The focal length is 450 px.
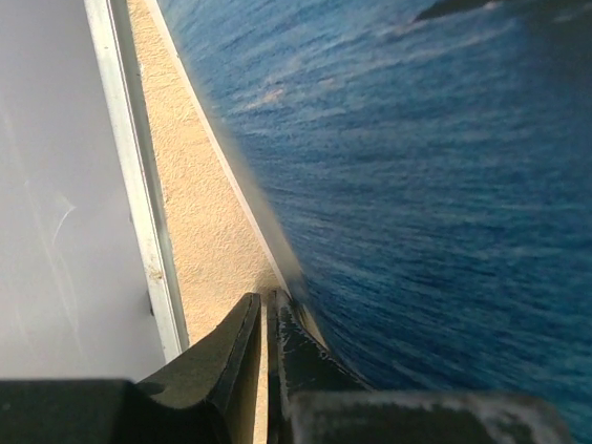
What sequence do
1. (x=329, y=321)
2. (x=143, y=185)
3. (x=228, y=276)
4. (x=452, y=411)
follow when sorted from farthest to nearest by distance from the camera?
(x=143, y=185), (x=228, y=276), (x=329, y=321), (x=452, y=411)

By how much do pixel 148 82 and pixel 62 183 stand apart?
70 millimetres

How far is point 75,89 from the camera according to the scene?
6.90 inches

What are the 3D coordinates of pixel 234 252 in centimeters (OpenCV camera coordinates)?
(-2.0, 1.0, 14.9)

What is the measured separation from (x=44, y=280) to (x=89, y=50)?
0.093m

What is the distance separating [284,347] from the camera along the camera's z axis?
3.69 inches

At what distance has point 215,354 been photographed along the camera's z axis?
0.090 meters

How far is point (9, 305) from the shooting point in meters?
0.163

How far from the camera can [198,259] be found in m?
0.156

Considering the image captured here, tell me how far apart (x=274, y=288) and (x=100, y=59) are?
0.100 meters

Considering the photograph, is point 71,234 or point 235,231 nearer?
point 235,231

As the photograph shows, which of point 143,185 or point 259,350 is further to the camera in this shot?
point 143,185

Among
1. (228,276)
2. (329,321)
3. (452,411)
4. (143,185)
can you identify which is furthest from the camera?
(143,185)

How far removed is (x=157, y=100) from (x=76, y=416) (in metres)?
0.119

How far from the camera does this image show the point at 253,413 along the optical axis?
102 millimetres

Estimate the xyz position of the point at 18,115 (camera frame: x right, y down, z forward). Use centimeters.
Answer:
(-9.8, -3.7, 15.7)

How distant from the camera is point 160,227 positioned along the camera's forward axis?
0.585ft

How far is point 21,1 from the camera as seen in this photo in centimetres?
15.0

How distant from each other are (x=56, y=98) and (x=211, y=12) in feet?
0.295

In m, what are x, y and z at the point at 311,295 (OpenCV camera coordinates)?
(0.004, 0.021, 0.131)

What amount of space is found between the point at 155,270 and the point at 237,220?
0.231 ft

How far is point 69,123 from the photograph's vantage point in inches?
6.92

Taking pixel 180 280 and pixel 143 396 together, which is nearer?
pixel 143 396
